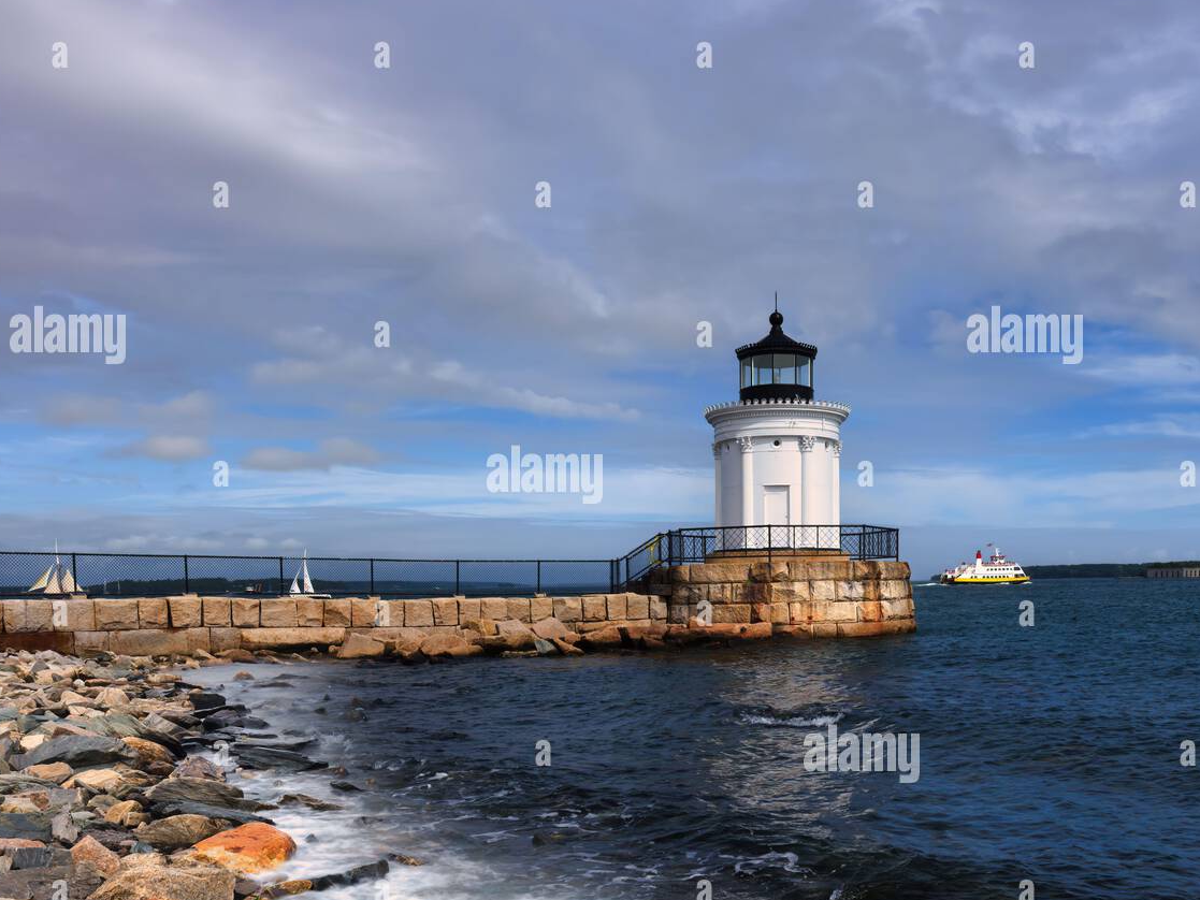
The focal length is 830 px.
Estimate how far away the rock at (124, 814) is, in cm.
700.0
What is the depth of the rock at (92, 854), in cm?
567.2
